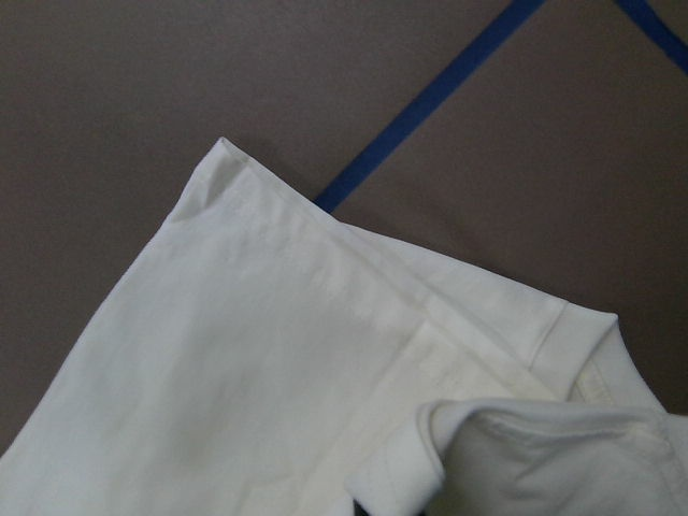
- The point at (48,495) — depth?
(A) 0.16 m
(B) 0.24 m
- (B) 0.24 m
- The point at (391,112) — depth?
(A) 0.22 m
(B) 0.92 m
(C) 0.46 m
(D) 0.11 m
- (A) 0.22 m
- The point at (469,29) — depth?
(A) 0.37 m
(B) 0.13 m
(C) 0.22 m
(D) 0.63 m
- (C) 0.22 m
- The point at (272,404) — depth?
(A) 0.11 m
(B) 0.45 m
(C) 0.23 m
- (C) 0.23 m
